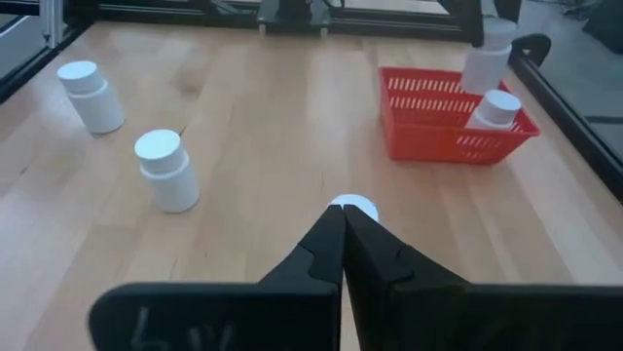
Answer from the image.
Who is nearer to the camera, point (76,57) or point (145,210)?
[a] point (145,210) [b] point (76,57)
a
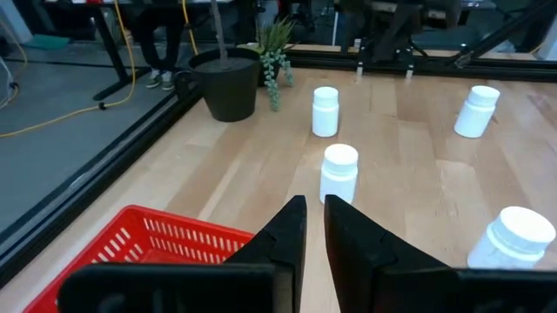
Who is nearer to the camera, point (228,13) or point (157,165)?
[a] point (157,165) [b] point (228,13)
a
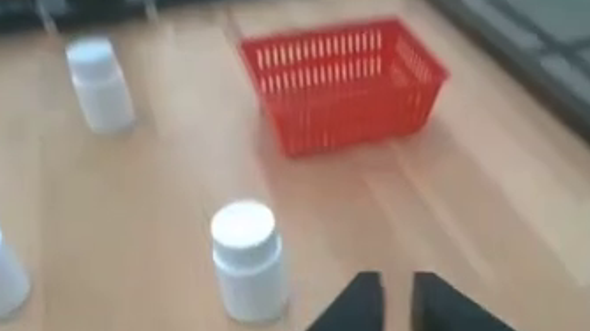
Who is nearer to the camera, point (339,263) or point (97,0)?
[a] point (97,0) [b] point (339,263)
b
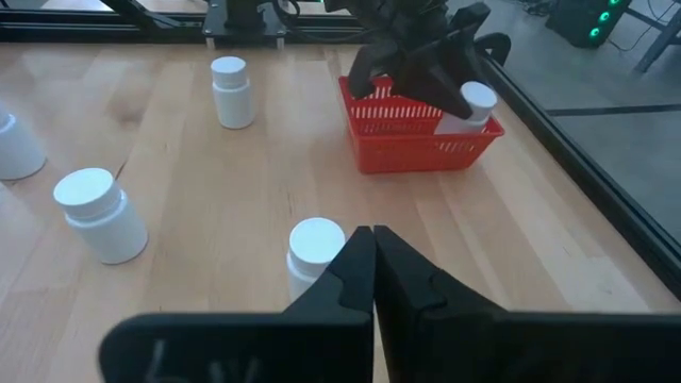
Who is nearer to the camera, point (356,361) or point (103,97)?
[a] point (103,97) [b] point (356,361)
b
